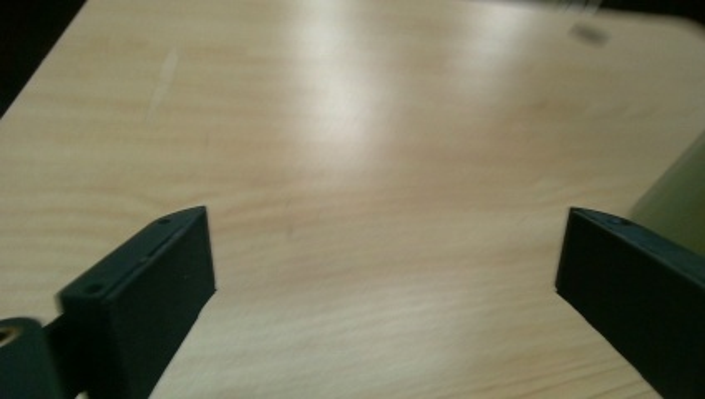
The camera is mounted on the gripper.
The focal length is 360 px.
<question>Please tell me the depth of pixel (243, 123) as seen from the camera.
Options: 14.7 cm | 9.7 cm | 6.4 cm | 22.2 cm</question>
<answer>22.2 cm</answer>
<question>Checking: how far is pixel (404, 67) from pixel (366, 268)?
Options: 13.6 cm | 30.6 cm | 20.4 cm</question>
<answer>20.4 cm</answer>
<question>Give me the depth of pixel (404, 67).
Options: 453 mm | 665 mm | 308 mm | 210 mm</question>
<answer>308 mm</answer>
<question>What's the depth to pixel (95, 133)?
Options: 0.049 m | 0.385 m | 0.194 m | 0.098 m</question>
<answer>0.194 m</answer>
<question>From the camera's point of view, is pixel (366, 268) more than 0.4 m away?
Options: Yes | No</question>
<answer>No</answer>
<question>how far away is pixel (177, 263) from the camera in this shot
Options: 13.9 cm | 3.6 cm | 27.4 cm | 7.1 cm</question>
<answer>7.1 cm</answer>
